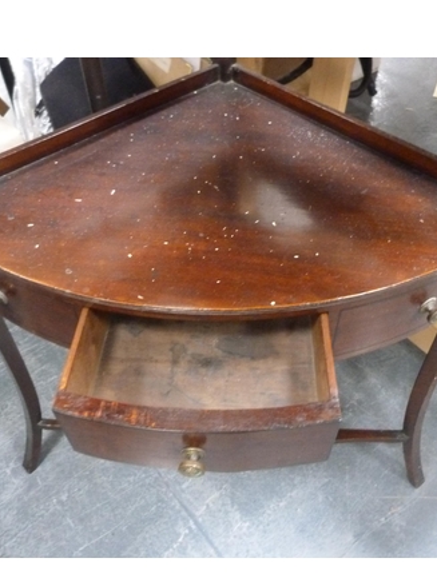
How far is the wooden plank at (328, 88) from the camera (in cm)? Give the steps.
Endpoints: (342, 57), (342, 113)
True size ~ 11.2 cm
Size in pixels = 113 - 57 = 56 px
Focal length ~ 560 px
Distance from the camera = focal length * true size / size in pixels = 560 * 11.2 / 56 = 112.0 cm
